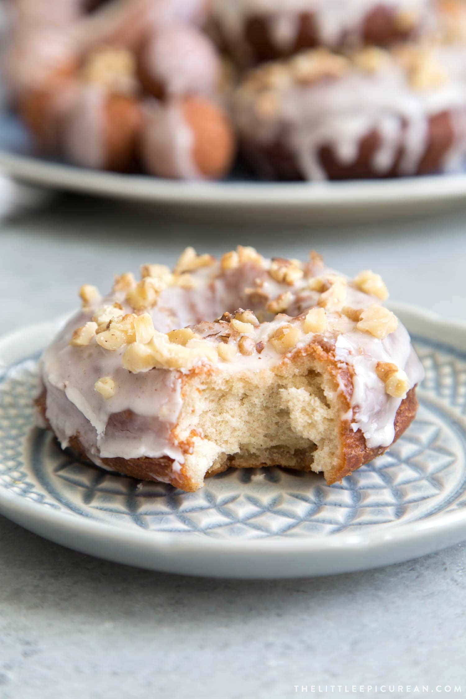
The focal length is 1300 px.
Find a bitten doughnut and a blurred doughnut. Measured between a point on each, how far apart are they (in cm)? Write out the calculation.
Bitten doughnut: pixel (230, 370), depth ≈ 30.5 cm
Blurred doughnut: pixel (187, 140), depth ≈ 45.9 cm
Difference in the image plane ≈ 8.0 cm
Depth difference = 45.9 - 30.5 = 15.4 cm
Total distance = sqrt(difference in the image plane^2 + depth difference^2) = sqrt(8.0^2 + 15.4^2) = 17.4 cm
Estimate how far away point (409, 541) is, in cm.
28.1
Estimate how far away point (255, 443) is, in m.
0.315
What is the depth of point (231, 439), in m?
0.313
